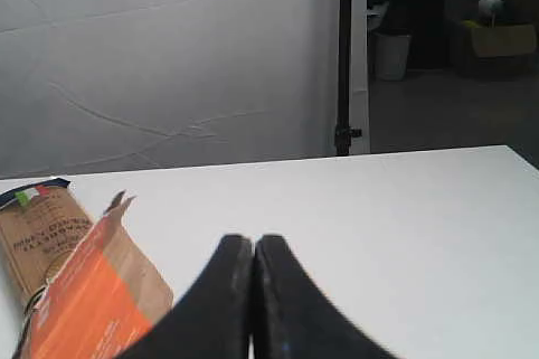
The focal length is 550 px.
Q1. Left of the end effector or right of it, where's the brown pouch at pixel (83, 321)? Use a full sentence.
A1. To center on the brown pouch at pixel (83, 321), the arm must translate left.

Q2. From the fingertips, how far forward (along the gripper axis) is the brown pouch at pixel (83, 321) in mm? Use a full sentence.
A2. For the fingertips to be even with the brown pouch at pixel (83, 321), the arm must advance 77 mm.

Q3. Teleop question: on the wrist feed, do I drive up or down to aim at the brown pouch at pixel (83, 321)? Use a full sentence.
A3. Judging by the wrist camera, the tool tip reaches alignment with the brown pouch at pixel (83, 321) by moving down.

